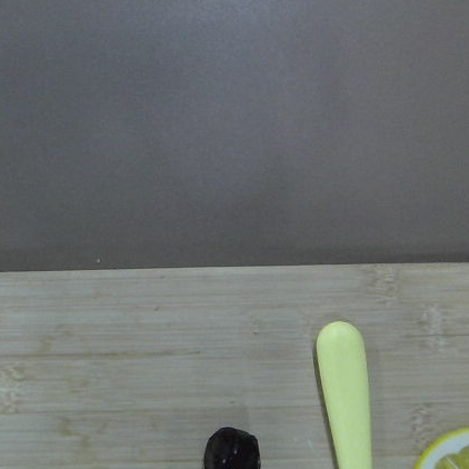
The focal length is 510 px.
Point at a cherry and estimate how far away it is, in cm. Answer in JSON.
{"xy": [231, 458], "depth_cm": 21.2}
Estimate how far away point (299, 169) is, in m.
0.267
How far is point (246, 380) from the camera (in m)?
0.238
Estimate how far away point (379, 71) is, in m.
0.274
